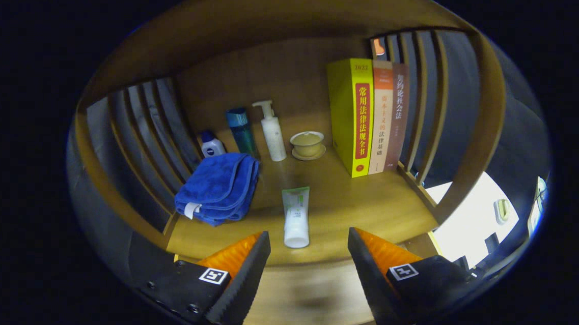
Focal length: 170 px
Quick one: depth of the folded blue towel seen at (219, 188)?
The camera is 11.5 inches from the folded blue towel seen at (219, 188).
Out of the lidded tea bowl seen at (307, 144) and the point at (213, 166), which is closer in?
Should be the point at (213, 166).
Say the depth of the point at (207, 170).
Depth: 13.1 inches.
Tell me the distance from the viewpoint to the white pump bottle seen at (273, 132).
It's 16.3 inches away.
Give the range difference of the wooden counter seen at (334, 208) relative to the white tube seen at (296, 218).
Estimated 1.6 inches.
